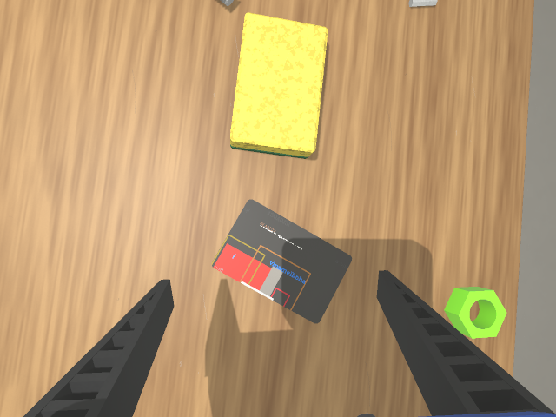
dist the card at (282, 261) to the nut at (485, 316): 154 millimetres
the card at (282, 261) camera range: 244 millimetres
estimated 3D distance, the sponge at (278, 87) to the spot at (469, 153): 157 millimetres
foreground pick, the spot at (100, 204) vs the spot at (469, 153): the spot at (100, 204)
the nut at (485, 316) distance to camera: 255 millimetres
